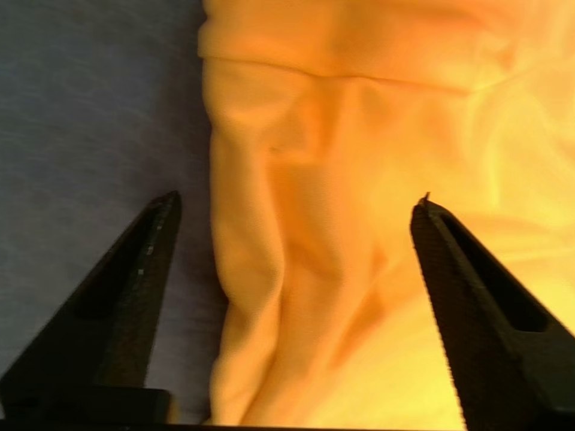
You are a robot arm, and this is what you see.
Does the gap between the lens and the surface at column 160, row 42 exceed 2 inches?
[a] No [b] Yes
[b] Yes
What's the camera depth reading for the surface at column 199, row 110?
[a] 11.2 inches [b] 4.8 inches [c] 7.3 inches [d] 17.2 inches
[b] 4.8 inches
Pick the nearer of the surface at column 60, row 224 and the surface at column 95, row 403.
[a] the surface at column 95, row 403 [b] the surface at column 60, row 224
[a] the surface at column 95, row 403
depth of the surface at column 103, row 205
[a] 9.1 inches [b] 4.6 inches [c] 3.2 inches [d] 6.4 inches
[b] 4.6 inches
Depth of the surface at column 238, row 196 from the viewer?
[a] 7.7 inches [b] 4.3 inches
[b] 4.3 inches
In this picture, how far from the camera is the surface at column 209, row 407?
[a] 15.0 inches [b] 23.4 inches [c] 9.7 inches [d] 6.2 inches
[d] 6.2 inches
